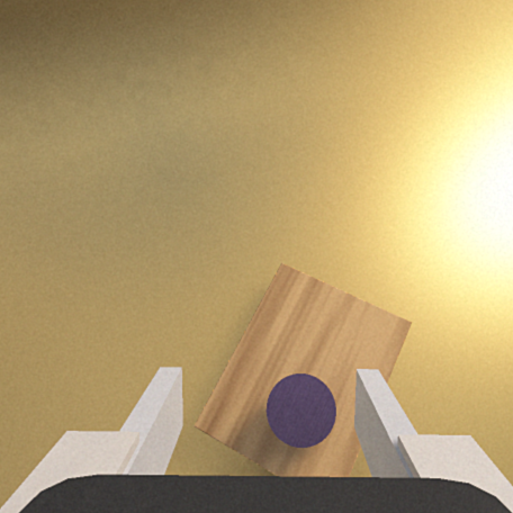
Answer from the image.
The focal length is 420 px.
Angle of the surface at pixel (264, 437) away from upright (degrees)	90 deg
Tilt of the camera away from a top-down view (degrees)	23 deg
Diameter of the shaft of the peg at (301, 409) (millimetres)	30 mm
